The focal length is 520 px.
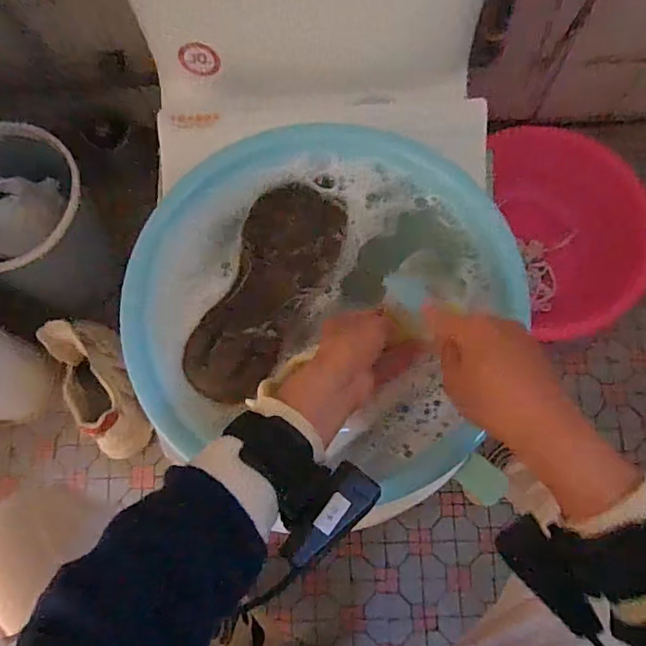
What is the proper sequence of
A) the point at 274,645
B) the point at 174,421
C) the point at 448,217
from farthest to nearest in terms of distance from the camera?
the point at 274,645 → the point at 448,217 → the point at 174,421

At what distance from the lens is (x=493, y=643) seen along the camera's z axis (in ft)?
1.481

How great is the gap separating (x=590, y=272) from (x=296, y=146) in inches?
25.71

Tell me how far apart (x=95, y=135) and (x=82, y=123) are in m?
0.029

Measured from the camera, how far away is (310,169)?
50.6 cm

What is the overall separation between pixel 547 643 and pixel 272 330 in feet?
1.238

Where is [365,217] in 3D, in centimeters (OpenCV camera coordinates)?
(3.9, -9.6, 48.5)

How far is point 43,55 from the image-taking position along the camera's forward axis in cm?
95.2

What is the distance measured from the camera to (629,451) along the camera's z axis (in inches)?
33.41

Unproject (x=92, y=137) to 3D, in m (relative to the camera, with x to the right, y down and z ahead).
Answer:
(-0.444, -0.353, 1.044)

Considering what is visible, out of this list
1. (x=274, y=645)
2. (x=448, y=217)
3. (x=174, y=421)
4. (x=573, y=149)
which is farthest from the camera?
(x=573, y=149)

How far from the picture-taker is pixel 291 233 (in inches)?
19.13

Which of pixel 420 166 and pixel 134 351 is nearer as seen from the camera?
pixel 134 351

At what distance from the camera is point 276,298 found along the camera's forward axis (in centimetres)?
46.4

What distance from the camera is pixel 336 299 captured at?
469 millimetres

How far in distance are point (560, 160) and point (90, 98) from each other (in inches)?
34.21

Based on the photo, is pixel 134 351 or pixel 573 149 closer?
pixel 134 351

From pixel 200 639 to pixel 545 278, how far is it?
2.813 feet

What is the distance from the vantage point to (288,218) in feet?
1.611

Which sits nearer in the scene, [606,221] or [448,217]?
[448,217]

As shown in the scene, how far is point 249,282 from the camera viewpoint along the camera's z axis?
469 millimetres

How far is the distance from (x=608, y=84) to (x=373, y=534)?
93.9cm

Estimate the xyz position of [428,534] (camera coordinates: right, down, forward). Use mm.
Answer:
(179, 360, 847)
